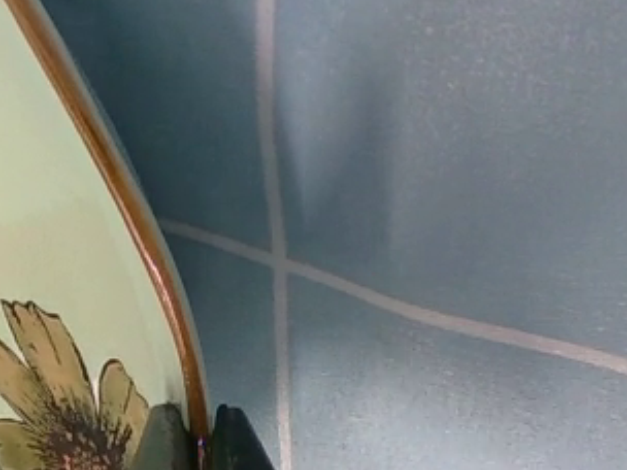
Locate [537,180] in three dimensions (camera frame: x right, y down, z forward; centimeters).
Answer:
(3.1, -0.7, 12.0)

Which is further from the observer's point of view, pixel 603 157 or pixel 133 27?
pixel 133 27

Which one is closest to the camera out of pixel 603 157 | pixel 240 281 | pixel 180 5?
pixel 603 157

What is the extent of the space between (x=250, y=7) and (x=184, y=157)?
0.034 meters

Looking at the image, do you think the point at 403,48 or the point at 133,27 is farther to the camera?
the point at 133,27

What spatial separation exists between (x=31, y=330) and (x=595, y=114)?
0.438 feet

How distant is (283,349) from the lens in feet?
0.535

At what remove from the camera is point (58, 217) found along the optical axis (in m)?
0.161

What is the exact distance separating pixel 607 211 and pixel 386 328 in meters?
0.045

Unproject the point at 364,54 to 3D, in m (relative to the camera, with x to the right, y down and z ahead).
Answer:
(0.007, -0.026, 0.123)

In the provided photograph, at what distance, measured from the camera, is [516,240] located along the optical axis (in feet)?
0.412

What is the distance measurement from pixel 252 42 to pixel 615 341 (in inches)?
2.84

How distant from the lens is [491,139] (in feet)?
0.394

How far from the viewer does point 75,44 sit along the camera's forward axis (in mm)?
152

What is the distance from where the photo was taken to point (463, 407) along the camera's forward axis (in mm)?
146

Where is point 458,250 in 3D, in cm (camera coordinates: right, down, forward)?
(2.3, 0.3, 13.1)

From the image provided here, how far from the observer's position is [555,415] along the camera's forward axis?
0.450 ft

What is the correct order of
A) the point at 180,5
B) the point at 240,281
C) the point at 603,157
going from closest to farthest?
1. the point at 603,157
2. the point at 180,5
3. the point at 240,281

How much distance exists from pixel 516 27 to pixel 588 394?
59mm

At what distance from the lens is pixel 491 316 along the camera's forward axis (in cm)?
13.4

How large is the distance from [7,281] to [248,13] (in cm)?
9.3

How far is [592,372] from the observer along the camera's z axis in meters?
0.130

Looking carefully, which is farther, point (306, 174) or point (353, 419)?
point (353, 419)
